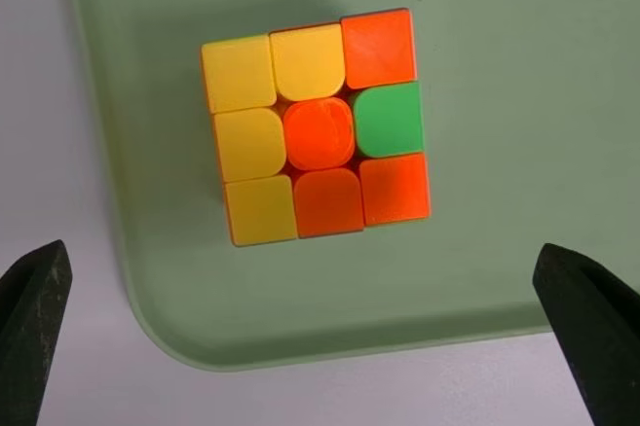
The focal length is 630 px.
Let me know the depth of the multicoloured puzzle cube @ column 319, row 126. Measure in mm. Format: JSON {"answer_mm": 168}
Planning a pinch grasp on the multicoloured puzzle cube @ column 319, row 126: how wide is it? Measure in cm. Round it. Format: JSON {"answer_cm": 6}
